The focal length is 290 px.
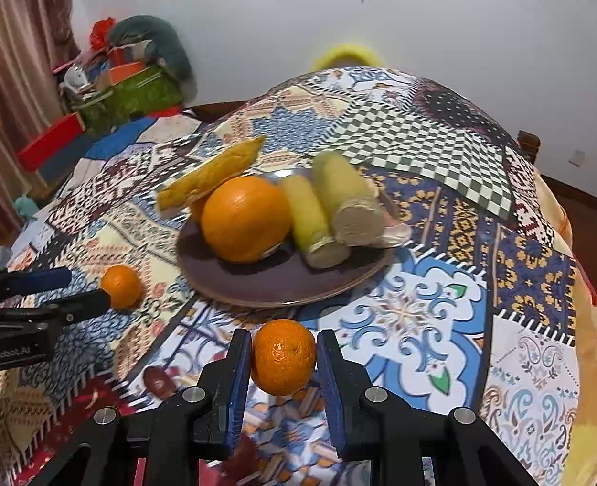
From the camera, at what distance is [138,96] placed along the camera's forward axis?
124.8 centimetres

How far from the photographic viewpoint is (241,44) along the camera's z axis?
4.090 feet

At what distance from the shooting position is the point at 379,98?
0.461 metres

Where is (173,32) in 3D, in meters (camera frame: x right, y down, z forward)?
(-0.644, -1.162, 1.196)

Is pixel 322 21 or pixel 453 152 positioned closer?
pixel 453 152

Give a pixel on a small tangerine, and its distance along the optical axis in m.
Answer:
(282,357), 0.112 m

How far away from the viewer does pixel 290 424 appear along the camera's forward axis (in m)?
0.142

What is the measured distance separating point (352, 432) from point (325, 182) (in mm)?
179

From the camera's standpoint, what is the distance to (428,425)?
64 millimetres

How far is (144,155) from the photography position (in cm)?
38.3

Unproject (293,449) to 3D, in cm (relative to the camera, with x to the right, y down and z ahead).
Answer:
(-0.1, 11.1, 13.2)

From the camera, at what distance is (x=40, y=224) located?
1.126 feet

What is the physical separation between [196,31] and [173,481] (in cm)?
175.6

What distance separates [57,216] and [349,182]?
432 millimetres

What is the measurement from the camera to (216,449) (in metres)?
0.059

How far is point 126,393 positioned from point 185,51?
1.717 metres

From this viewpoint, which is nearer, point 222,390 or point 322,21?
point 222,390

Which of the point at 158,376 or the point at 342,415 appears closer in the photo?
the point at 342,415
